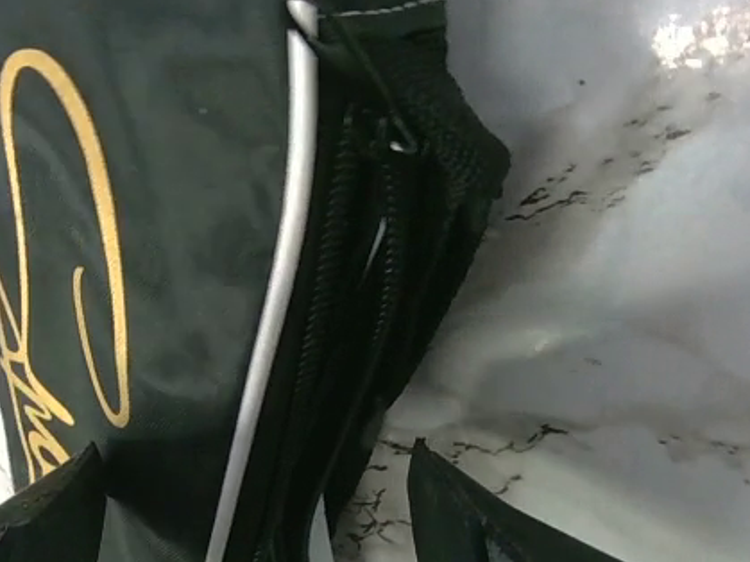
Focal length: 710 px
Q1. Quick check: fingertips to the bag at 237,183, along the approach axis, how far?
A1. That'd be 1.5 cm.

